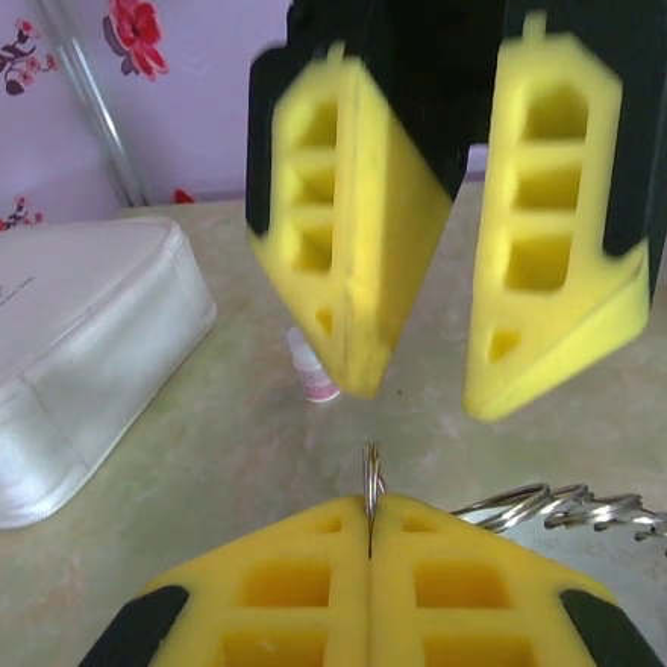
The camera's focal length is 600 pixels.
Operator: Is the white case at pixel (25, 355) right of the gripper or left of it?
Robot: Left
Operator: What's the approach distance from the fingertips to the white case at pixel (25, 355) in millimetres?
Robot: ~229 mm
